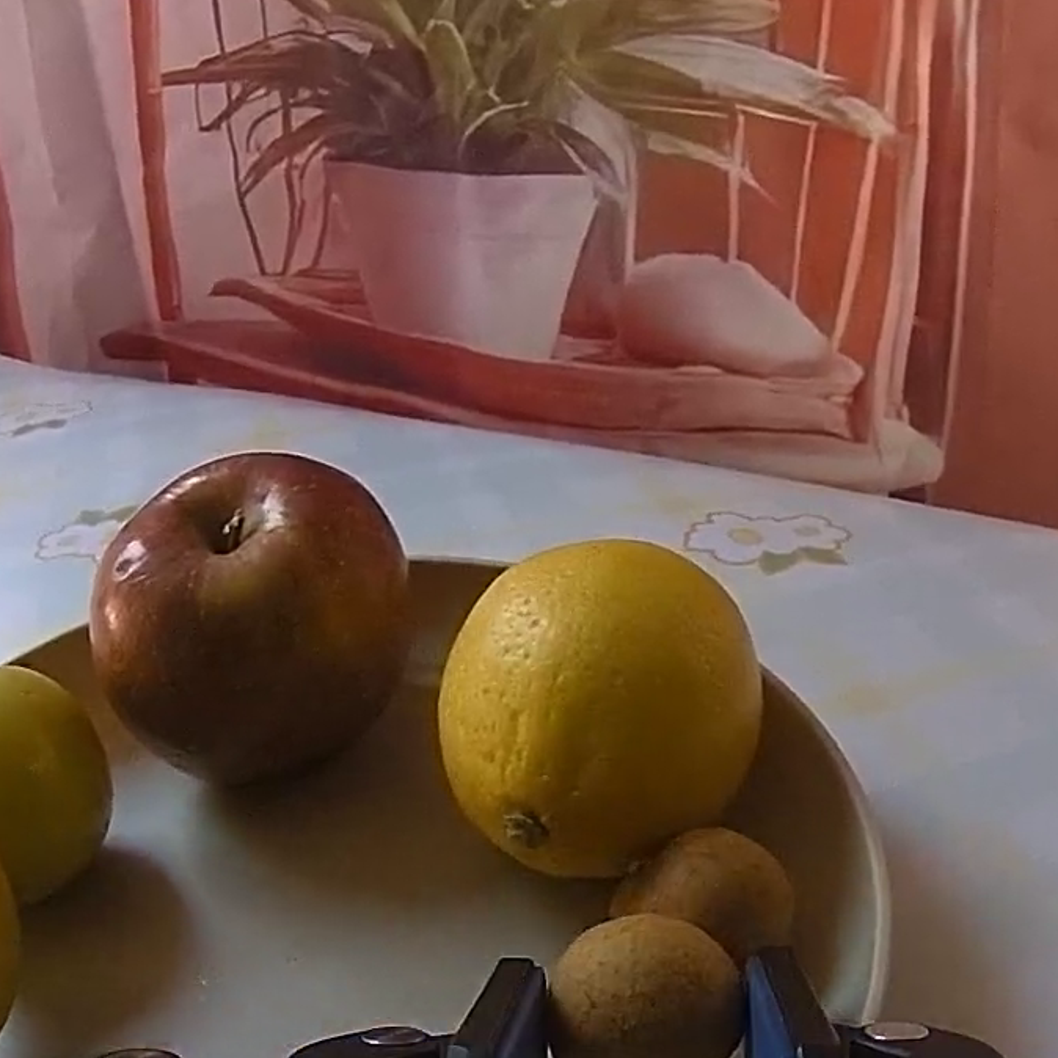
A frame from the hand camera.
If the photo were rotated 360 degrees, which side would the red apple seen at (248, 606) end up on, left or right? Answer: Left.
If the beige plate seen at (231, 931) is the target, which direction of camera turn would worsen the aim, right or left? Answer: Right.
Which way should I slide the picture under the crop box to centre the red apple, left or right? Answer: Right.
